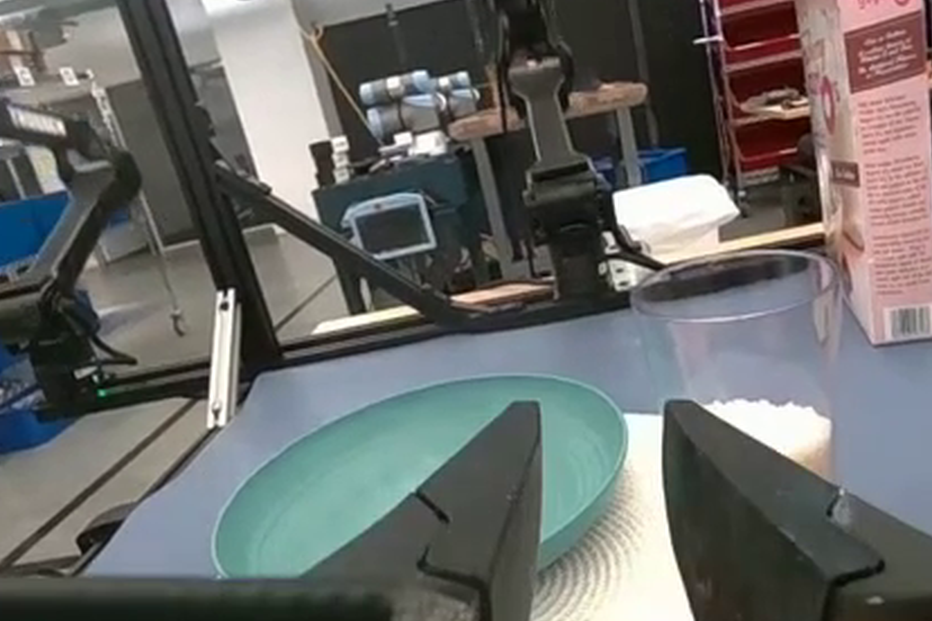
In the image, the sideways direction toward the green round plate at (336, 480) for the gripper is left.
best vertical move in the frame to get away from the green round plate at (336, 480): up
